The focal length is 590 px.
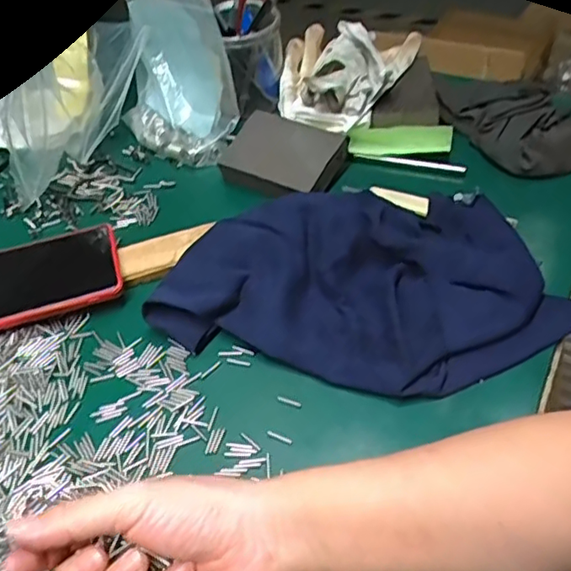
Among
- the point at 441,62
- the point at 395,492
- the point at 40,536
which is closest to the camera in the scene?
the point at 40,536

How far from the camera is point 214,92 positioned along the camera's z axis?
0.566 metres

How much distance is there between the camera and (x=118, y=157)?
1.946ft

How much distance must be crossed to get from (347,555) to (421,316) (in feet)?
0.592

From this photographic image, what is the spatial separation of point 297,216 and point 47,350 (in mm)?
215

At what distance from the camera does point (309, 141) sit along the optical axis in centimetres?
53.6

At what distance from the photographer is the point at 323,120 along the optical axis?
1.895 ft

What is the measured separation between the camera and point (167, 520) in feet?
0.888

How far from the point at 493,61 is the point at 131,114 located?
0.646 m

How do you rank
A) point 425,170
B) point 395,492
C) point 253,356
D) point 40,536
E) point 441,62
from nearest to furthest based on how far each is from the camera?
point 40,536
point 395,492
point 253,356
point 425,170
point 441,62

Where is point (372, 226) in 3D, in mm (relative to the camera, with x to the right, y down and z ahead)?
(66, -45, 453)

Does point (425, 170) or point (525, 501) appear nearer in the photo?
point (525, 501)

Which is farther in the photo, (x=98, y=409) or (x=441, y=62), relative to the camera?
(x=441, y=62)

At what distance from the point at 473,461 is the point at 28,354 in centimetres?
32.2

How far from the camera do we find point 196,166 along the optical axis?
1.869 ft

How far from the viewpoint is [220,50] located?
53.2cm

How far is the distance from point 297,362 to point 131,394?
11.8 centimetres

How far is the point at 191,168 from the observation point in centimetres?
57.6

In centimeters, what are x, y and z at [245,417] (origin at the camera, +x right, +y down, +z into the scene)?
(-2.6, 8.7, 39.3)

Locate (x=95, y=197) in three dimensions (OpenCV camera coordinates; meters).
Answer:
(-0.178, -0.082, 0.555)

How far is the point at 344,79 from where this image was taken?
55.6cm

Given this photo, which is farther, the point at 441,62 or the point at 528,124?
the point at 441,62
